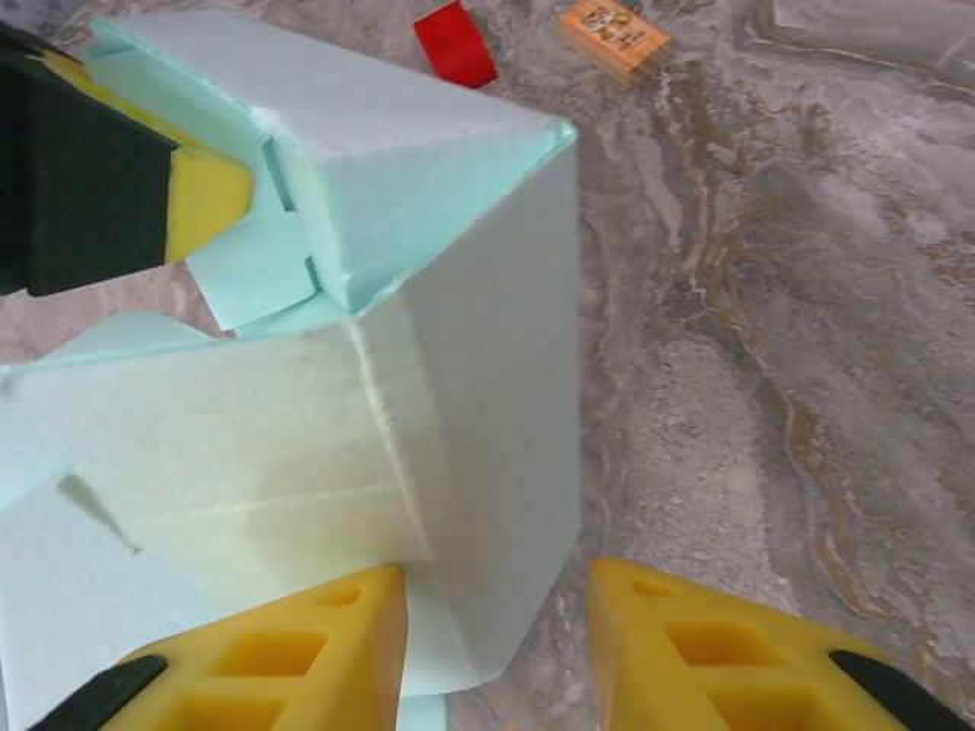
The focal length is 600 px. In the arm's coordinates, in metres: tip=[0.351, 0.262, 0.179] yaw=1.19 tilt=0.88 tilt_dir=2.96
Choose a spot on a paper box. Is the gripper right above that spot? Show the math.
Paper box: pixel (384, 418)
Where the gripper would land: (594, 610)
Error right in the picture: about -0.007 m
Error up in the picture: about 0.021 m
Picture right, in the arm's axes = (cos(yaw), sin(yaw)) = (cos(1.19), sin(1.19)) = (0.372, 0.928)
Picture up, in the arm's axes = (-sin(yaw), cos(yaw)) = (-0.928, 0.372)
Move = error right * picture right + error up * picture up = -0.007 * (0.372, 0.928) + 0.021 * (-0.928, 0.372) = (-0.022, 0.001) m
Goal = tip + move = (0.351, 0.262) + (-0.022, 0.001) = (0.329, 0.263) m
Distance to move = sqrt((-0.022)^2 + 0.001^2) = 0.022 m
Lined up (within 0.02 m)? 0.022 >= 0.02, so no
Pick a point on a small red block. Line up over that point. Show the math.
Small red block: pixel (451, 41)
Where the gripper would land: (594, 610)
Error right in the picture: about -0.051 m
Error up in the picture: about 0.303 m
Picture right, in the arm's axes = (cos(yaw), sin(yaw)) = (cos(1.19), sin(1.19)) = (0.372, 0.928)
Picture up, in the arm's axes = (-sin(yaw), cos(yaw)) = (-0.928, 0.372)
Move = error right * picture right + error up * picture up = -0.051 * (0.372, 0.928) + 0.303 * (-0.928, 0.372) = (-0.300, 0.065) m
Goal = tip + move = (0.351, 0.262) + (-0.300, 0.065) = (0.051, 0.327) m
Distance to move = sqrt((-0.300)^2 + 0.065^2) = 0.307 m
Lined up before moving (within 0.02 m)? 0.307 >= 0.02, so no
